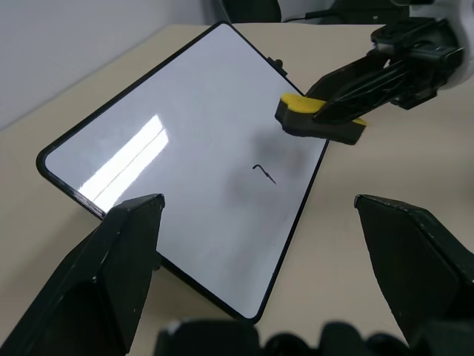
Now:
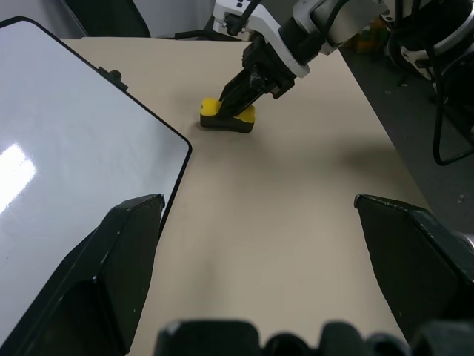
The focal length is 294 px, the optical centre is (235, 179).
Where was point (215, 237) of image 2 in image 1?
[352, 215]
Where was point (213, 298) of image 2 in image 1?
[345, 268]
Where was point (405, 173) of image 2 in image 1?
out of view
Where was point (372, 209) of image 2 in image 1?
on the gripper
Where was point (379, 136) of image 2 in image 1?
out of view
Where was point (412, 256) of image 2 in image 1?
on the gripper
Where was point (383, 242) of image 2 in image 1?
on the gripper
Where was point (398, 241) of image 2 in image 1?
on the gripper
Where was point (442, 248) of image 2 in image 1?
on the gripper
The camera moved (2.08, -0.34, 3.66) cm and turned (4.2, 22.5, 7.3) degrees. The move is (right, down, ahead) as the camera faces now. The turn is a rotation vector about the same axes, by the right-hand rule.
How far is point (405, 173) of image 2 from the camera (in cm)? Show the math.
Match in image 1: out of view, so can't triangulate
Depth by eye ≈ 34.5 cm
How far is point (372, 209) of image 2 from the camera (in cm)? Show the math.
Match in image 1: it moves with the camera, so can't triangulate
Depth by eye ≈ 9.3 cm
